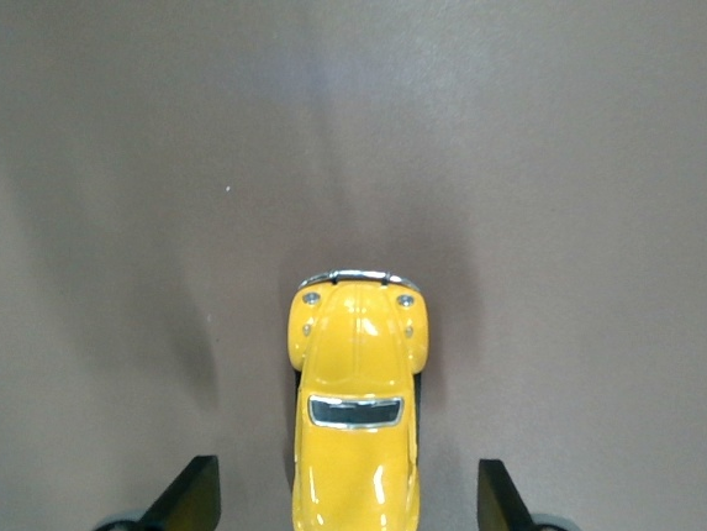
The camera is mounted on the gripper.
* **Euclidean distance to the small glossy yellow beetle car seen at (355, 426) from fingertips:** 0.027 metres.
